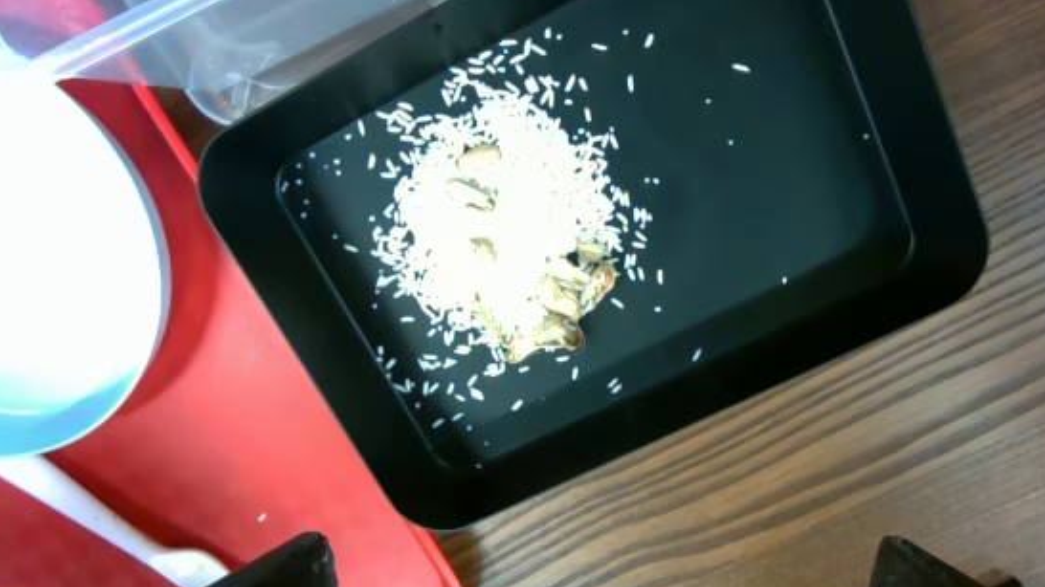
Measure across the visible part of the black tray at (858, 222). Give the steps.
Actual size ≈ 27.0 cm
Opposite edges: (289, 339), (922, 50)
Size in the image = √((922 - 289)² + (339 - 50)²) = 696 px
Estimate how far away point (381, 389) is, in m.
0.290
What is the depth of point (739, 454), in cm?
30.4
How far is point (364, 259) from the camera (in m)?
0.279
